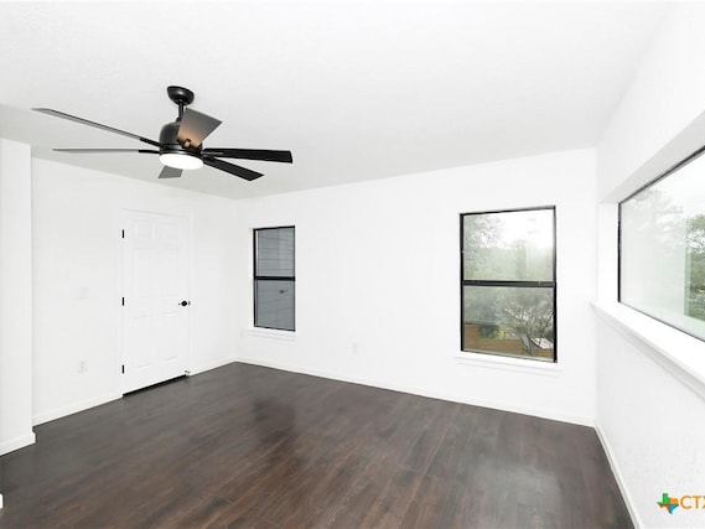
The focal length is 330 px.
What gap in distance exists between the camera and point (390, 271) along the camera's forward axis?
153 inches

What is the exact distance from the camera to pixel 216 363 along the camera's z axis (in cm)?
490

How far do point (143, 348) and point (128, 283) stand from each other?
0.82 meters

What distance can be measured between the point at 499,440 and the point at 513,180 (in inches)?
93.6

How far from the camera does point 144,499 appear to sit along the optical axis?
2120 millimetres

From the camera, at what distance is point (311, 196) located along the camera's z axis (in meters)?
4.48

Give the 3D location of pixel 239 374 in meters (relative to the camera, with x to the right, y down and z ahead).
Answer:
(-1.53, 1.50, 4.54)

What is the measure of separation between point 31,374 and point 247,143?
9.35ft

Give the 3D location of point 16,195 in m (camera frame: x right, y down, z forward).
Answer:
(-2.83, -0.59, 2.90)

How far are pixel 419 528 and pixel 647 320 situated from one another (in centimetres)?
175

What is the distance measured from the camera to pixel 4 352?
9.33ft

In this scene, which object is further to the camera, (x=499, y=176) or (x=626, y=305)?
(x=499, y=176)

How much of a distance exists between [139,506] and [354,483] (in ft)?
4.36

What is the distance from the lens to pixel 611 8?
128 centimetres

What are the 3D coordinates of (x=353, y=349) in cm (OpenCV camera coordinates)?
(2, 108, 415)

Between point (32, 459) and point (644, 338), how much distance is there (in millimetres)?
4146

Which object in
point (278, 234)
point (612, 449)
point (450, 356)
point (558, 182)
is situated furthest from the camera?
point (278, 234)

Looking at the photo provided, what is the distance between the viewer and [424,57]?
5.32 ft

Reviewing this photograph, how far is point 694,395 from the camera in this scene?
1.15m

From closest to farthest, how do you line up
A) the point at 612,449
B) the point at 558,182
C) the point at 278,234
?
the point at 612,449 < the point at 558,182 < the point at 278,234

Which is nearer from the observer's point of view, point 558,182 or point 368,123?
point 368,123

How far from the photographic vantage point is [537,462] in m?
2.35
